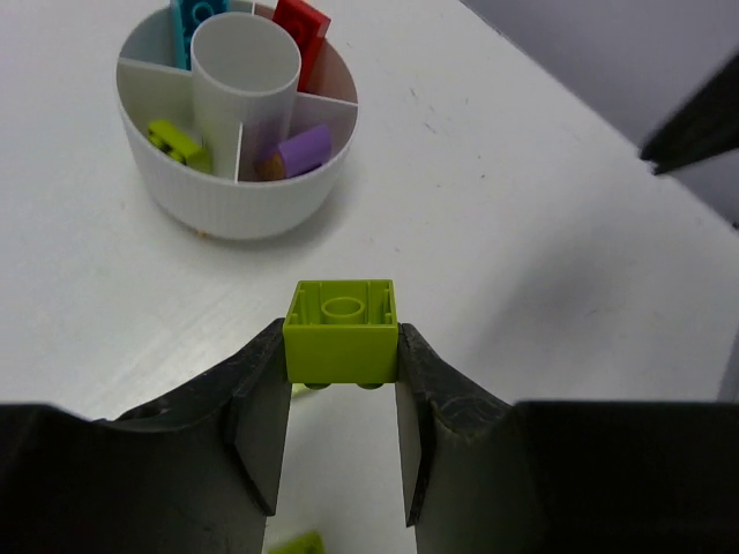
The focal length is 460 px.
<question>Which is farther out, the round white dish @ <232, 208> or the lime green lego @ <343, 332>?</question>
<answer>The round white dish.</answer>
